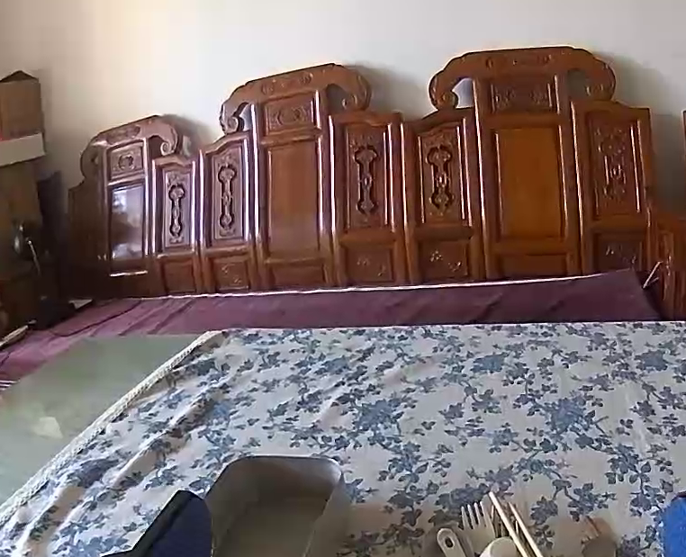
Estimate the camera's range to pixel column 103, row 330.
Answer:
1.62m
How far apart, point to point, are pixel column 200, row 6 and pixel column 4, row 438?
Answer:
1.55m
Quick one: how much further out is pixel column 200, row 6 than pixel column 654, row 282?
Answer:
0.55m
